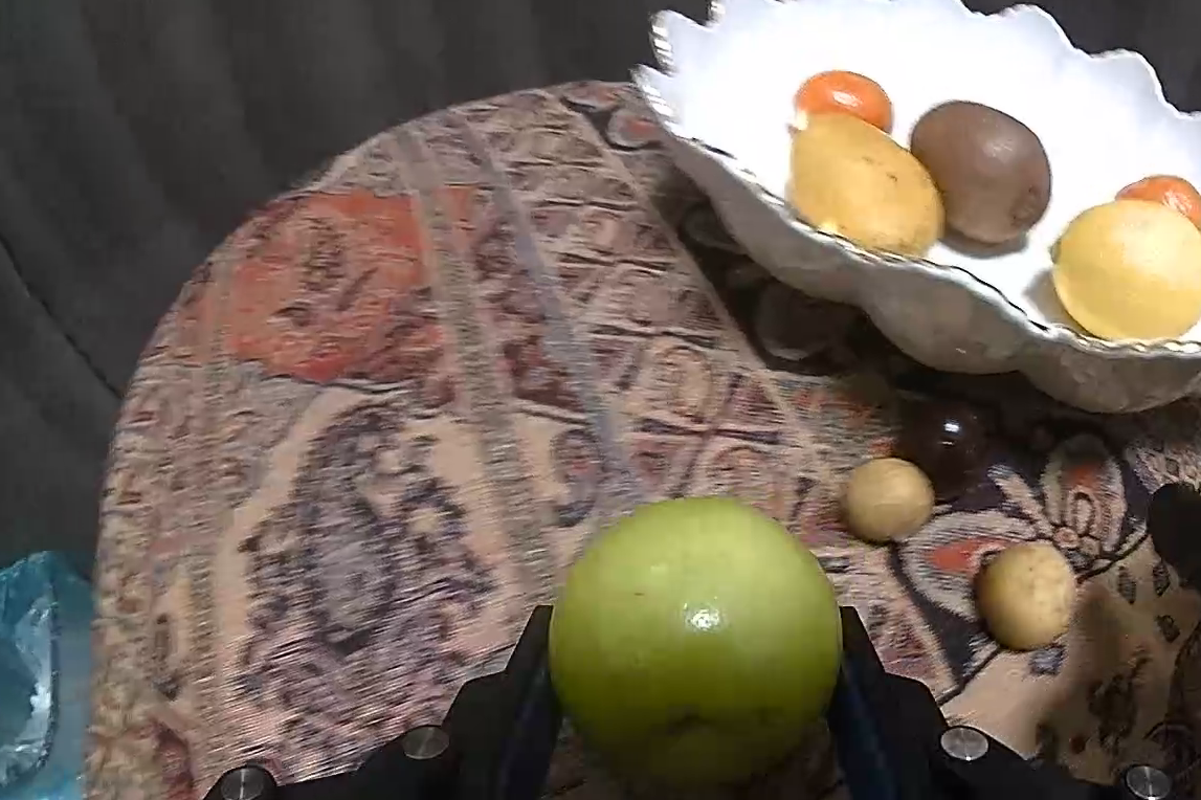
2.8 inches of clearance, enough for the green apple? Yes.
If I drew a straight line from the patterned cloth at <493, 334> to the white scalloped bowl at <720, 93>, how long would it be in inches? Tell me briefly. approx 5.3 inches
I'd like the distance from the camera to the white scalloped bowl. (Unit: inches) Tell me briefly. I'd say 9.1 inches.
